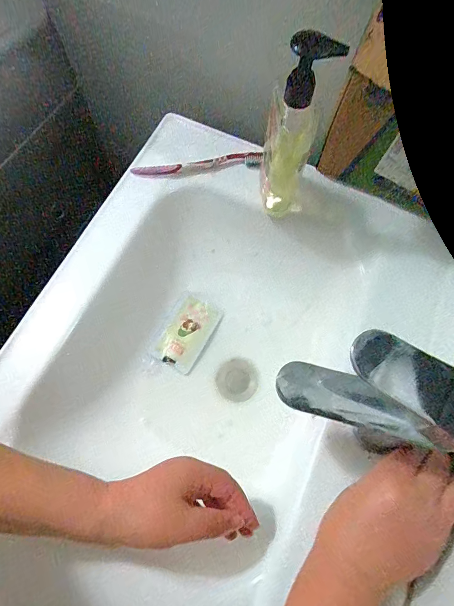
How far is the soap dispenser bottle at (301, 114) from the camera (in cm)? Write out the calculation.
Edge pixels: (325, 34), (266, 212)
Actual size ~ 20.4 cm
Size in pixels = sqrt((325 - 266)**2 + (212 - 34)**2) = 188 px
Focal length ~ 350 px
Distance from the camera = focal length * actual size / size in pixels = 350 * 20.4 / 188 = 38.0 cm
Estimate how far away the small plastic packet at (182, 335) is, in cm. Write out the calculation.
Edge pixels: (205, 300), (167, 365)
Actual size ~ 10.9 cm
Size in pixels = sqrt((205 - 167)**2 + (365 - 300)**2) = 75 px
Distance from the camera = focal length * actual size / size in pixels = 350 * 10.9 / 75 = 50.9 cm
